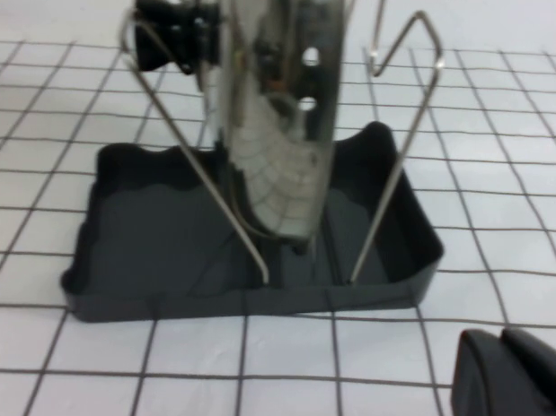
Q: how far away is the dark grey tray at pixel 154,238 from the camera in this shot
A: Depth: 347 millimeters.
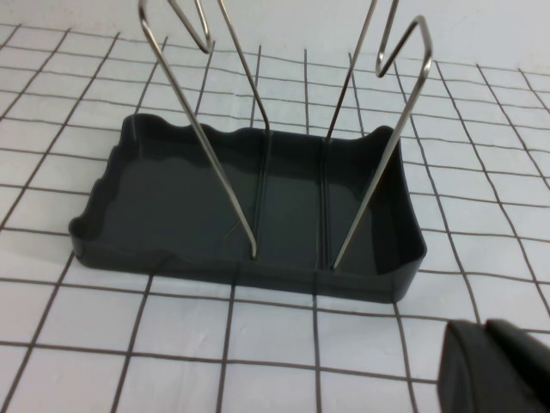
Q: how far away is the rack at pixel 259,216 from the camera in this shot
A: Depth: 359 millimeters.
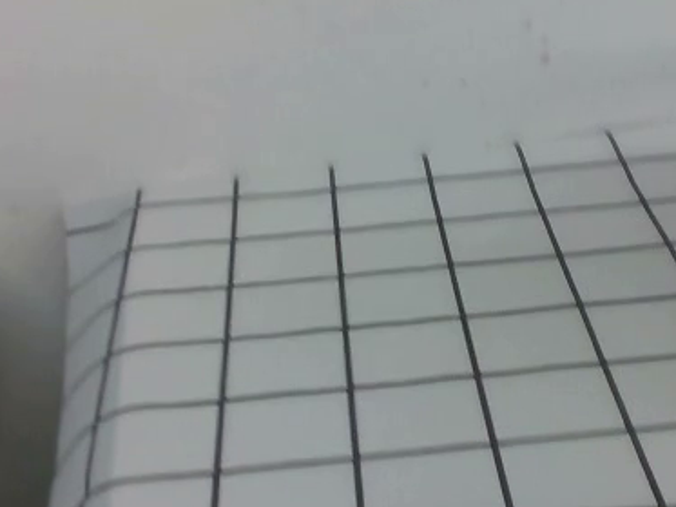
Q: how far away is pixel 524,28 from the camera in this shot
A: Depth: 548 millimeters.
